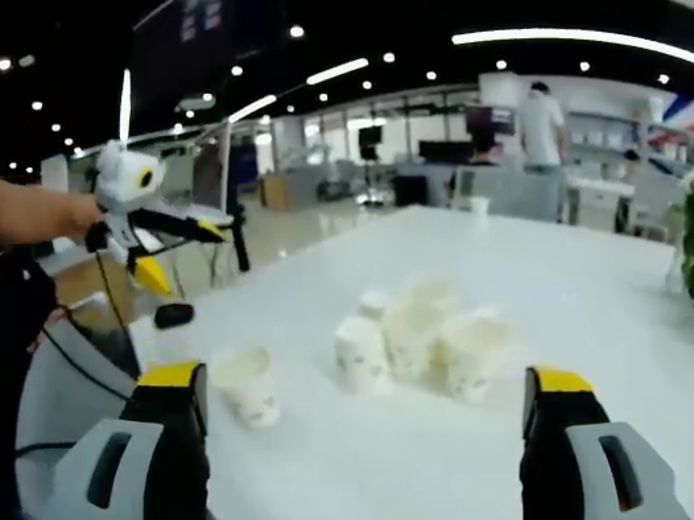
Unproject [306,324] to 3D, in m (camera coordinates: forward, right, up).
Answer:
(0.472, -0.070, -0.111)

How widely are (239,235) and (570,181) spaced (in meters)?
2.815

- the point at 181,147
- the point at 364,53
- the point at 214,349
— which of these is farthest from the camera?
the point at 181,147

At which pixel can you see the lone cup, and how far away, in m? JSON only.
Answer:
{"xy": [246, 387], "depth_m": 0.241}

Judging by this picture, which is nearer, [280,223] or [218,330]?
[218,330]

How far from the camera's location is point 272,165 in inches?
224.48

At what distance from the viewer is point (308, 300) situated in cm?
55.3

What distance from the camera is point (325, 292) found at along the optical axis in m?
0.577

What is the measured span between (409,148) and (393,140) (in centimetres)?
38.1

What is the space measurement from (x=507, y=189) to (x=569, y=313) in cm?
98.0

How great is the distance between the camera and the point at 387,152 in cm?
557.9

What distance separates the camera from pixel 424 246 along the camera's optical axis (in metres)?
0.773

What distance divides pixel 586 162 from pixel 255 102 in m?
6.586

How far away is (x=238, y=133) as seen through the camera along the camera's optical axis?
18.126 ft

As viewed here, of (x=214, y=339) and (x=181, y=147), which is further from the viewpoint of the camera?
(x=181, y=147)

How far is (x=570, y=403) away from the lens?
0.061m

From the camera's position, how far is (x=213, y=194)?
649 millimetres

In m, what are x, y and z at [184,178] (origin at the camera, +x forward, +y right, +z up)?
(5.182, -3.593, 1.717)
